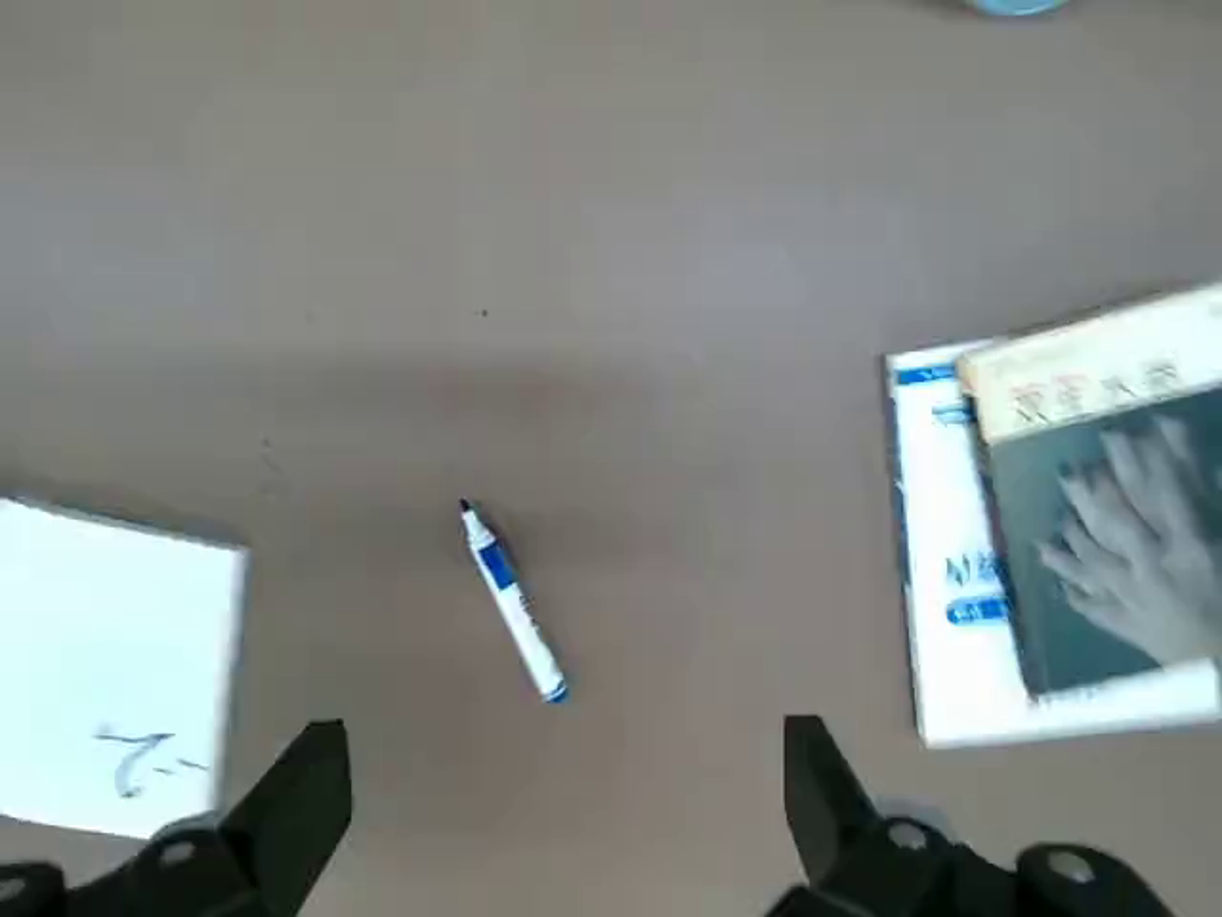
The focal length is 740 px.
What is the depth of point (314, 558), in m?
0.46
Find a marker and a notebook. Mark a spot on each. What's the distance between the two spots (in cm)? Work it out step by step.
Marker: at (514, 602), depth ≈ 44.0 cm
Notebook: at (105, 660), depth ≈ 46.1 cm
Difference in the image plane ≈ 26.4 cm
Depth difference = 46.1 - 44.0 = 2.1 cm
Total distance = sqrt(difference in the image plane^2 + depth difference^2) = sqrt(26.4^2 + 2.1^2) = 26.5 cm
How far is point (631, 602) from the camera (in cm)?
45.3
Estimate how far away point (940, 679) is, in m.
0.45
